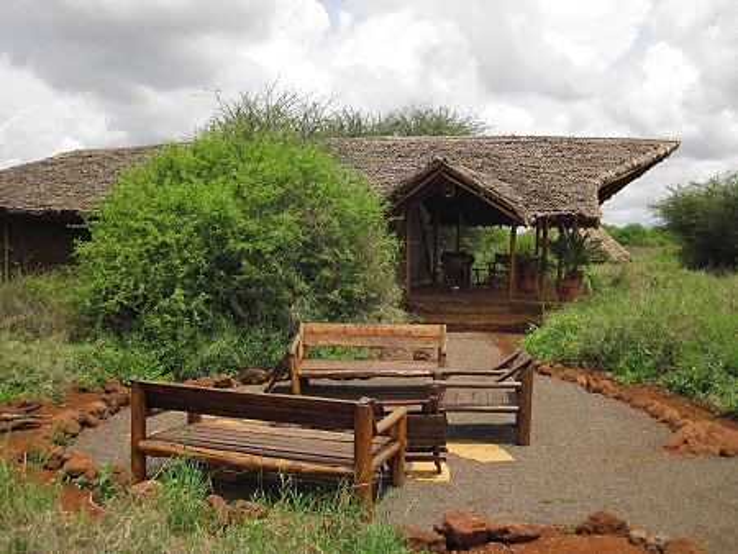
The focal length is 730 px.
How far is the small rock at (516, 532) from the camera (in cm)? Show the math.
Opposite edges: (492, 531), (541, 535)
Actual size ≈ 32.1 cm
Size in pixels = √((541 - 492)² + (535 - 531)²) = 49 px
Distance = focal length × actual size / size in pixels = 730 × 32.1 / 49 = 478.2 cm
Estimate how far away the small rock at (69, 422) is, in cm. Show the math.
Opposite edges: (54, 423), (80, 423)
Actual size ≈ 25.2 cm
Size in pixels = 80 - 54 = 26 px
Distance = focal length × actual size / size in pixels = 730 × 25.2 / 26 = 707.5 cm
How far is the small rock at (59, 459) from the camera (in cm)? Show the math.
Opposite edges: (63, 447), (50, 470)
Actual size ≈ 21.3 cm
Size in pixels = √((63 - 50)² + (470 - 447)²) = 26 px
Distance = focal length × actual size / size in pixels = 730 × 21.3 / 26 = 598.0 cm
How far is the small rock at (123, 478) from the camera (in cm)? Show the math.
Opposite edges: (114, 464), (128, 488)
Actual size ≈ 20.5 cm
Size in pixels = √((128 - 114)² + (488 - 464)²) = 28 px
Distance = focal length × actual size / size in pixels = 730 × 20.5 / 28 = 534.5 cm
